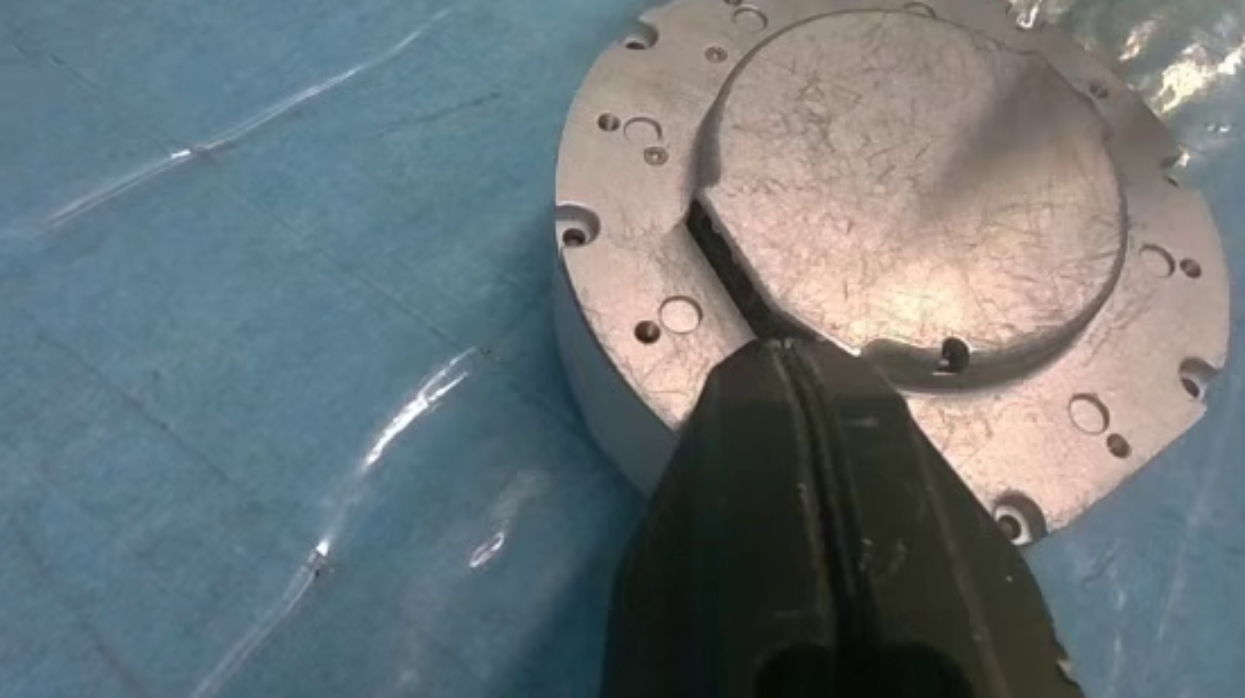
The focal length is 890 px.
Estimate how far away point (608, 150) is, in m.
0.118
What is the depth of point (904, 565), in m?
0.062
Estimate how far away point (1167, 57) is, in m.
0.208
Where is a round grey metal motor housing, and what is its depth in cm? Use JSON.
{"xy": [843, 154], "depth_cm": 11.6}
